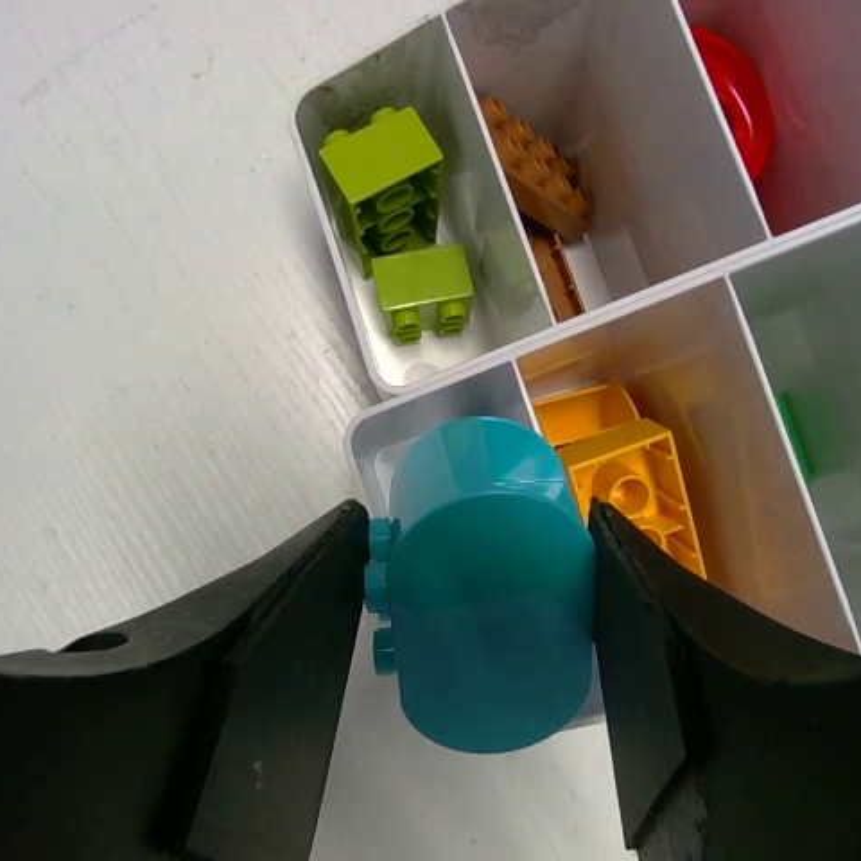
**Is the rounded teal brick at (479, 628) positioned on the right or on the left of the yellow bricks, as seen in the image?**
Left

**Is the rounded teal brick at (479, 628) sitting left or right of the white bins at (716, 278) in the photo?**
Left

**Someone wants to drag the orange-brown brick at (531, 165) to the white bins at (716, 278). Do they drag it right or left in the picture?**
Right

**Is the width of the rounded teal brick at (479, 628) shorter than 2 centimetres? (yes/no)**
No

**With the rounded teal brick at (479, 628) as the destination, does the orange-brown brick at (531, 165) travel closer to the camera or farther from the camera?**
Closer

